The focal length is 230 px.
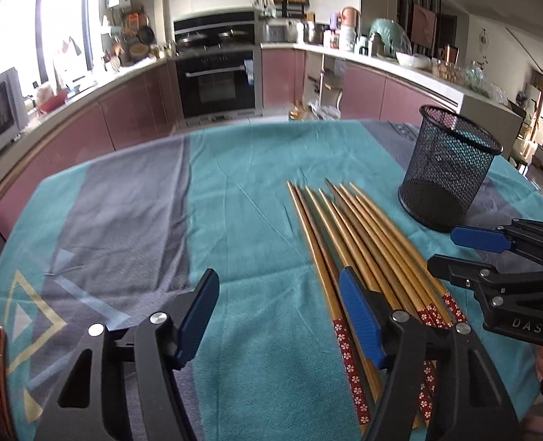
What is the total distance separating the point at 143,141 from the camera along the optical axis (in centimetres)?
124.4

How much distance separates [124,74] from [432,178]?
4.564ft

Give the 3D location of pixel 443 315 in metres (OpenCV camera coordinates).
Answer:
(0.115, 0.065, 0.114)

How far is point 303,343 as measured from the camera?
118 millimetres

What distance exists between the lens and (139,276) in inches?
5.81

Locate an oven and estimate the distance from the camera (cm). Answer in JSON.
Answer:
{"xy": [216, 79], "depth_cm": 183.7}

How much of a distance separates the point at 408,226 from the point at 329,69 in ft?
5.219

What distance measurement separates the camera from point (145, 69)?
3.873 ft

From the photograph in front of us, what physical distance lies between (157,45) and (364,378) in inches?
111.10

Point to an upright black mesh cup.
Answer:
(449, 172)

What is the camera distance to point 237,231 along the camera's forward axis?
17.8cm

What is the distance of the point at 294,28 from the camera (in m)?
1.857

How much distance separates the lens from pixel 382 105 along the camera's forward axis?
833 mm

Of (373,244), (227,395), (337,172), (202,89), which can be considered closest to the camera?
(227,395)

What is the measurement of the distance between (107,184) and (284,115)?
2247mm

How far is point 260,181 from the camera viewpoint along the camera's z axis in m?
0.224

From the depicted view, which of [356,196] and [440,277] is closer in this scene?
[440,277]

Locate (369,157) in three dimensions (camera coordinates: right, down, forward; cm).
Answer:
(11.8, -7.5, 25.4)
